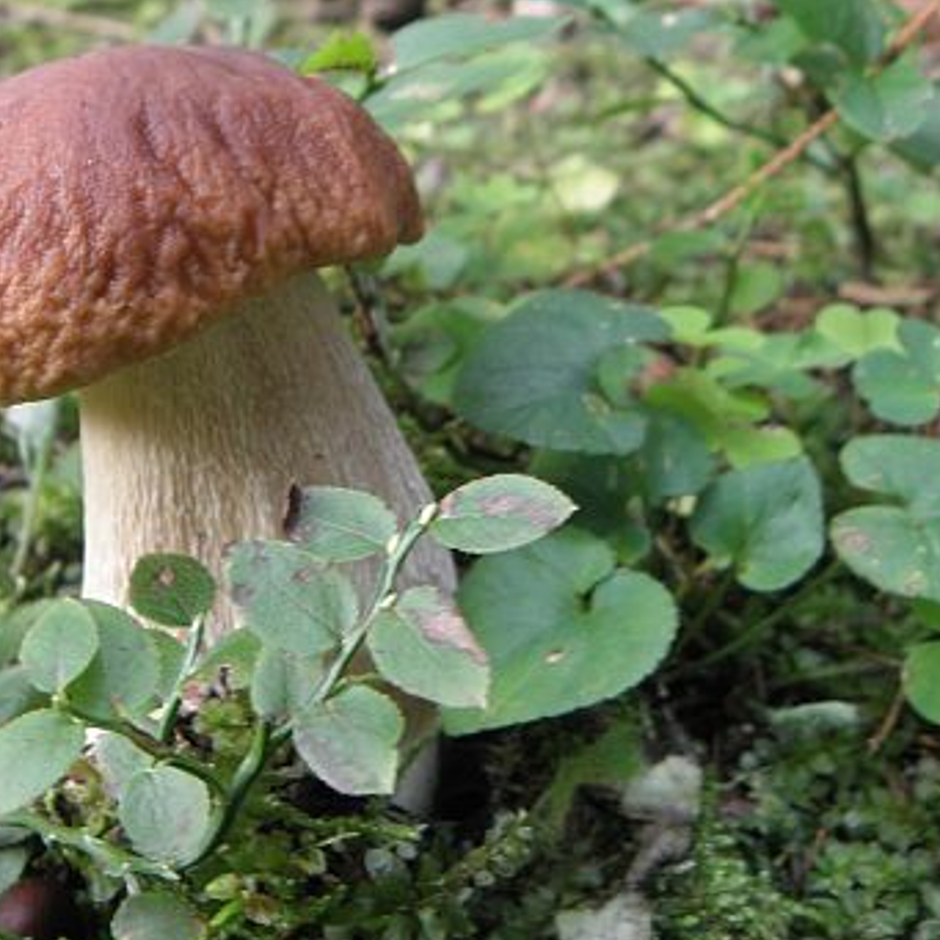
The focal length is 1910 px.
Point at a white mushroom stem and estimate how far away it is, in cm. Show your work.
Location: (241, 442)
Edges: (84, 497), (381, 398)
Span in the image = sqrt((381 - 84)**2 + (497 - 398)**2) = 313 px
True span ~ 5.6 cm
Depth = focal length * true span / span in the image = 1910 * 5.6 / 313 = 34.2 cm
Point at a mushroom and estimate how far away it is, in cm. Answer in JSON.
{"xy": [136, 290], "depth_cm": 29.6}
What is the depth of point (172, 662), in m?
0.29
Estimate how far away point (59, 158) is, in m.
0.30
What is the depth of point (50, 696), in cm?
28.3
